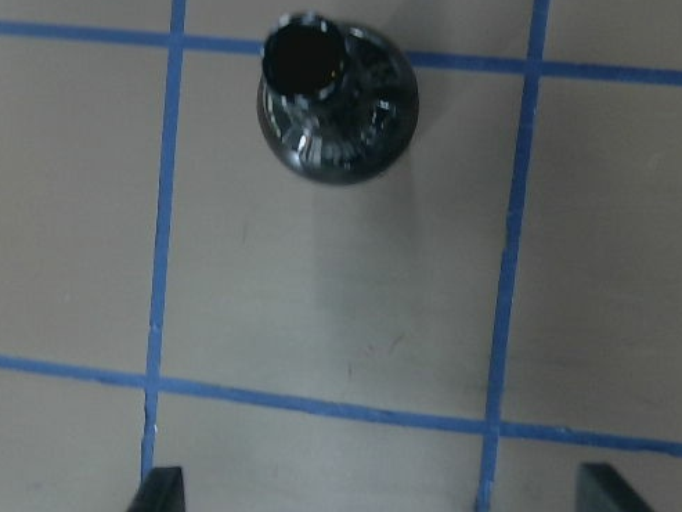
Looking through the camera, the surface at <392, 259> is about 43.8 centimetres away.
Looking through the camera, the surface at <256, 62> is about 43.3 centimetres away.
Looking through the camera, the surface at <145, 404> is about 46.5 centimetres away.
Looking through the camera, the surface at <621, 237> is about 42.2 centimetres away.
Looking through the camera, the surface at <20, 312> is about 46.7 centimetres away.
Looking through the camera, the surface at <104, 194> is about 45.2 centimetres away.
